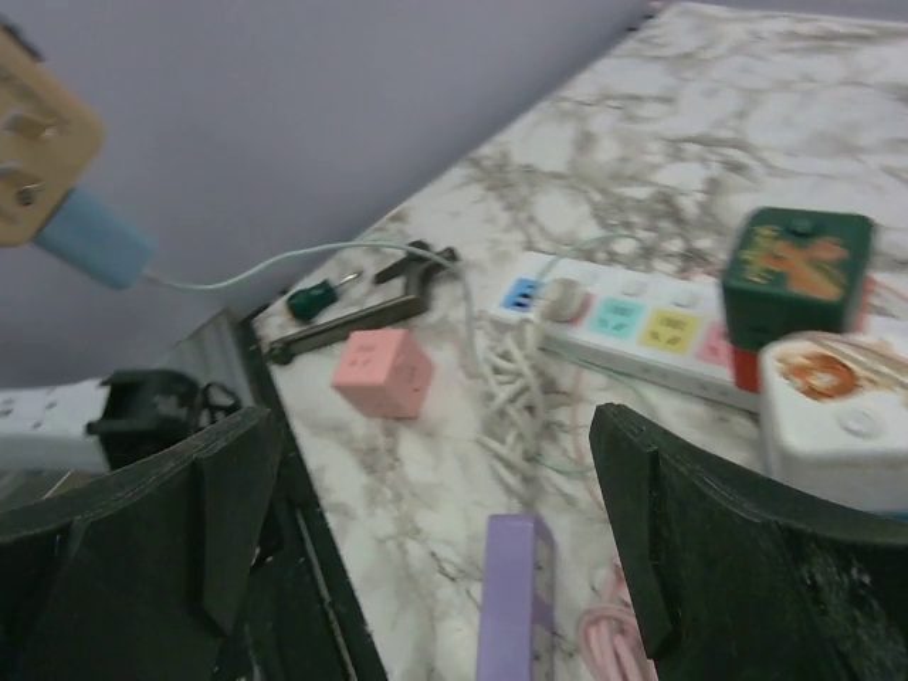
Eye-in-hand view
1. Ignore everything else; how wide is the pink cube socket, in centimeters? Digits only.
8.1
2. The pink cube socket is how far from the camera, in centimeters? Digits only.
46.0
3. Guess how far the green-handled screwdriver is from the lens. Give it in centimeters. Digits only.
63.6
